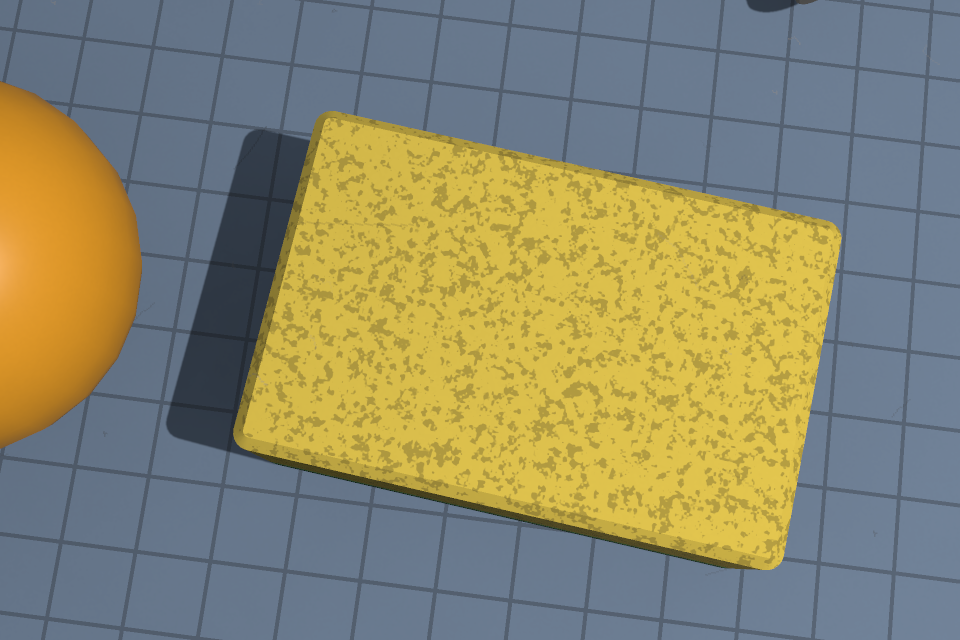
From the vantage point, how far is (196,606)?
24.5cm

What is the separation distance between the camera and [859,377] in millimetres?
254

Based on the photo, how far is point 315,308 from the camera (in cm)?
21.8

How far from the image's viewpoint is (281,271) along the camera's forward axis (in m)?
0.22

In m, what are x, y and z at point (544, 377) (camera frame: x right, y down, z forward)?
(0.011, 0.010, 0.216)

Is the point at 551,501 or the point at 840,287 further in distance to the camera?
the point at 840,287

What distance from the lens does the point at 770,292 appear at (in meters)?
0.22

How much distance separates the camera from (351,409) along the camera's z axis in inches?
8.47

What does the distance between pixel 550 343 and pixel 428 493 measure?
3.3cm

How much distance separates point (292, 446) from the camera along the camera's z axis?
214mm

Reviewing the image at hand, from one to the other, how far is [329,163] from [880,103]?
119 millimetres

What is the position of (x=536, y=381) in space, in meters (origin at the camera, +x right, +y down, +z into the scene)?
(0.010, 0.010, 0.216)

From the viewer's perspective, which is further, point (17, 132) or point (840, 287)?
point (840, 287)

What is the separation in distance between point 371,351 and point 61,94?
9.8 cm

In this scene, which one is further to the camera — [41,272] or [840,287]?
[840,287]

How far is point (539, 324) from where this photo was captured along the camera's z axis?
21.8 centimetres

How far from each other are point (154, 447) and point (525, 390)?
81mm

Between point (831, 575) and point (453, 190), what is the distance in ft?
0.35

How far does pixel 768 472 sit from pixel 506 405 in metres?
0.04

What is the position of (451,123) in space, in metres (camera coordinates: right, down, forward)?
(-0.006, -0.041, 0.263)

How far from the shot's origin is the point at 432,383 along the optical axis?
0.709 ft
